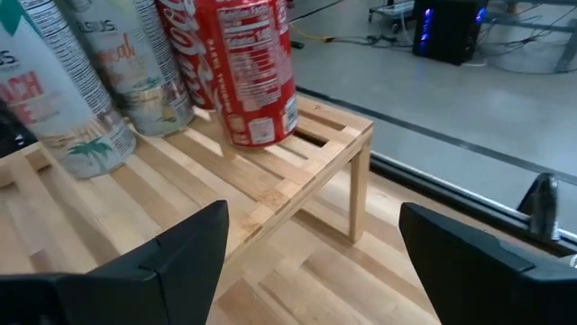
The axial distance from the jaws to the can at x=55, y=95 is nine centimetres.
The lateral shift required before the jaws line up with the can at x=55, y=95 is sixteen centimetres left.
